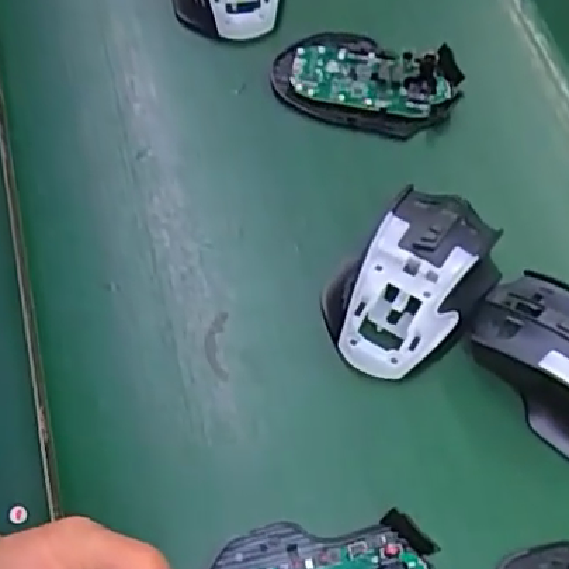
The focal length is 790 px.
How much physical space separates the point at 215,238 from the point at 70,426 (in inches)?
5.21

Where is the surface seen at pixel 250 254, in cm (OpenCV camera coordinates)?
(-1.9, -1.6, 44.8)

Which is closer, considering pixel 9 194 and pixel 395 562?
pixel 395 562

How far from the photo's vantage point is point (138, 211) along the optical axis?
45.6 centimetres

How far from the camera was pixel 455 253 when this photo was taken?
0.412 metres

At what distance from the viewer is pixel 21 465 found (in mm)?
390

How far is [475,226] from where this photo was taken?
0.447 metres

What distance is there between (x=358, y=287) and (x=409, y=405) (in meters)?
0.068

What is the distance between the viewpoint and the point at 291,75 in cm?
50.4

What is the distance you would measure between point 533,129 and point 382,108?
0.324ft

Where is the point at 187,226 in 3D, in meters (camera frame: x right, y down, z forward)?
(-0.056, -0.033, 0.462)

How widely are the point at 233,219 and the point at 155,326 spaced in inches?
3.37

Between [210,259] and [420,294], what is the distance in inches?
4.68

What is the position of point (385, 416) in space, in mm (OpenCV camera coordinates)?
(53, 70, 414)

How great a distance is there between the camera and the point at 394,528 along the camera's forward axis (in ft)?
1.197

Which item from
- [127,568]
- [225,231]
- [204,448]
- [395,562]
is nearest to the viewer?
[127,568]

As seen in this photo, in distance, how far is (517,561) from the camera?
1.204 feet

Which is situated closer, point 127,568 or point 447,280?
point 127,568

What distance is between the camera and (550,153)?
50.5 cm

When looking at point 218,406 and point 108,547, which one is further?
point 218,406

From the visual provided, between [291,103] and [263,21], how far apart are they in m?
0.063

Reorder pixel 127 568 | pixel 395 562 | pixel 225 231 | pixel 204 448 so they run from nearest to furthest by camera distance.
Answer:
pixel 127 568
pixel 395 562
pixel 204 448
pixel 225 231

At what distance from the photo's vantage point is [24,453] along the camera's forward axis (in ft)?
1.288
